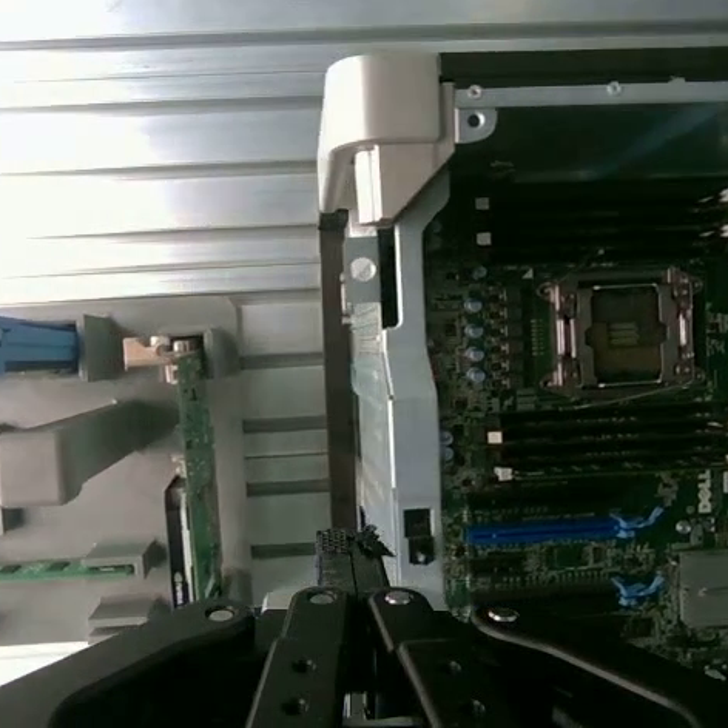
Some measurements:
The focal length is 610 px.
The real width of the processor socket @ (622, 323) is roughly 85 mm.
